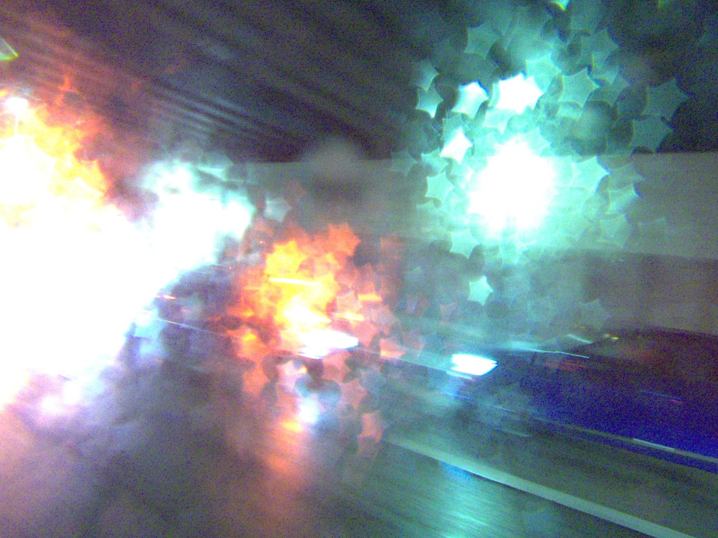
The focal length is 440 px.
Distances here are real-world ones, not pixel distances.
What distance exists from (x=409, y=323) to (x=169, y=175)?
41.4ft

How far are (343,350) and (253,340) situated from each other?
1.40m

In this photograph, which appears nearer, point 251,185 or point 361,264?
point 361,264

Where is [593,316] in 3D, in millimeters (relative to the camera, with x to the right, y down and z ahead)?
(5105, 1005, 9624)

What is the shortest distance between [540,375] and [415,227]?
25.1ft

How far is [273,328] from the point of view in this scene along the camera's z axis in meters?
6.47

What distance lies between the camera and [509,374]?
5029mm

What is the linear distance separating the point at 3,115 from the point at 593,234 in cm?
4027

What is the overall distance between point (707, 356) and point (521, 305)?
20.7ft

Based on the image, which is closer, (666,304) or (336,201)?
(666,304)

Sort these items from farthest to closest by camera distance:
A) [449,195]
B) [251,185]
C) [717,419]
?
1. [251,185]
2. [449,195]
3. [717,419]

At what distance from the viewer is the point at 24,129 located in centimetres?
3389

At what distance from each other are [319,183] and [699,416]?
1176cm

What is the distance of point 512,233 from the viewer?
10.7 meters

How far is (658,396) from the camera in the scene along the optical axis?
430cm

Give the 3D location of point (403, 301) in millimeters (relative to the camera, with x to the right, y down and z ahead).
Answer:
(1229, 851, 12216)

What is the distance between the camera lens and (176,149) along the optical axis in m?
18.7

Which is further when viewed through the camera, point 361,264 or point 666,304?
point 361,264

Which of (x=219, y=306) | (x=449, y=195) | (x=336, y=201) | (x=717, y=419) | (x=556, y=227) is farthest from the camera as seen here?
(x=336, y=201)

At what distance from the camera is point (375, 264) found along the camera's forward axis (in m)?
12.8

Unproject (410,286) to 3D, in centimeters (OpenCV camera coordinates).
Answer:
(142, 46, 1214)

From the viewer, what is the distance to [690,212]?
28.9ft

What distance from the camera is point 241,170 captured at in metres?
16.4
